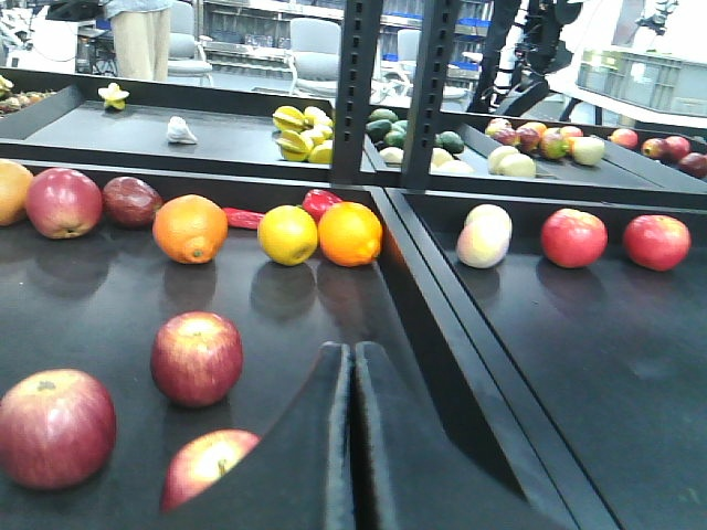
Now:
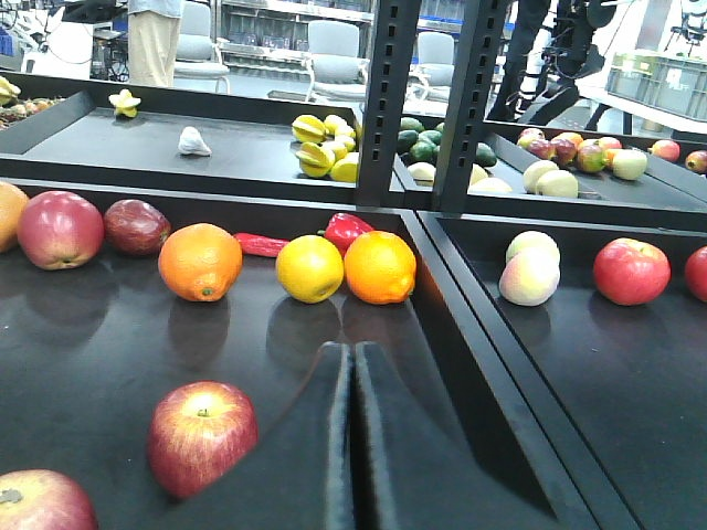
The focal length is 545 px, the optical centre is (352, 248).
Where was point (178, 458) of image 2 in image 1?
[178, 367]
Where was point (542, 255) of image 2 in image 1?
[493, 223]
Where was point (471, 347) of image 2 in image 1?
[422, 290]
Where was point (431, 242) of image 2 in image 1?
[396, 214]
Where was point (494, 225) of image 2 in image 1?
[453, 200]
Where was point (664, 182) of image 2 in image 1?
[620, 167]
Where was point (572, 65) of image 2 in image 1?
[542, 60]
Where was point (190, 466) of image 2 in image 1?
[187, 372]
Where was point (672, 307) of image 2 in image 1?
[610, 270]
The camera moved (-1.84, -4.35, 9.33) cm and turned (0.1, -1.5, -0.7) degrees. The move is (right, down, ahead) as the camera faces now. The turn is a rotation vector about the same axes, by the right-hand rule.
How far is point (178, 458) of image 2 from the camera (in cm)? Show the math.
Same point in image 1: (178, 367)
Lens distortion: small
Without the rotation = (178, 367) rotated by (-0.1, 1.5, 0.7) degrees = (192, 365)
Shift in y = 365 - 458 = -93 px
Pixels from centre = 365 - 248 = 117 px
Depth = (focal length · move down - pixels from centre · move ahead) / shift = (545 · (-4.35) - 117 · 9.33) / (-93) = (-2370.75 - 1091.61) / (-93) = -3462.36 / (-93) = 37.2 cm
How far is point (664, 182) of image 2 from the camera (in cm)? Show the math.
Same point in image 1: (620, 167)
Lens distortion: small
Without the rotation = (620, 167) rotated by (-0.1, 1.5, 0.7) degrees = (639, 170)
Shift in x = 639 - 664 = -25 px
Pixels from centre = 639 - 352 = 287 px
Depth = (focal length · move right - pixels from centre · move ahead) / shift = (545 · (-1.84) - 287 · 9.33) / (-25) = (-1002.8 - 2677.71) / (-25) = -3680.51 / (-25) = 147.2 cm
